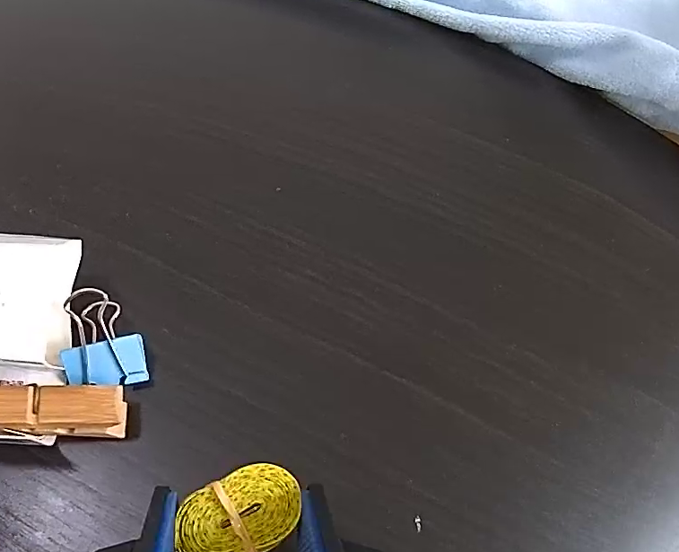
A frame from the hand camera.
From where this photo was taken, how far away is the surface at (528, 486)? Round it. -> About 16 cm.
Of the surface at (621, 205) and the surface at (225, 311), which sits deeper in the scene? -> The surface at (621, 205).
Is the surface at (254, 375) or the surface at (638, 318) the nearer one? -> The surface at (254, 375).
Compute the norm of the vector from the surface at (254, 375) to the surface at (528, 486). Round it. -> About 10 cm.
